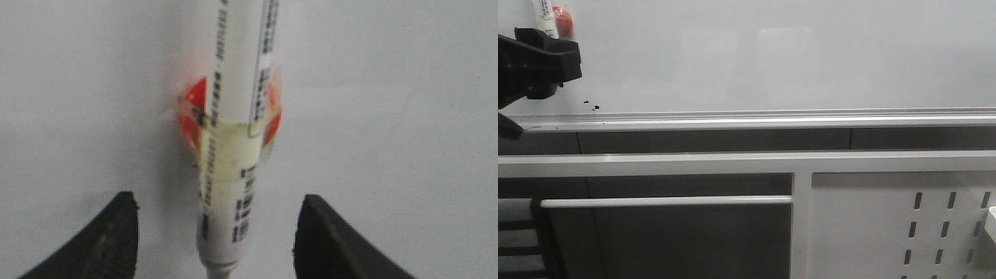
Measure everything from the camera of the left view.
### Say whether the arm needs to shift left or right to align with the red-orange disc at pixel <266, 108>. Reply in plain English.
Horizontally, the red-orange disc at pixel <266, 108> is offset from the gripper to the right.

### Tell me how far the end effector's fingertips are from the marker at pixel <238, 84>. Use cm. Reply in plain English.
Straight-line range from the fingertips to the marker at pixel <238, 84>: 4.2 cm.

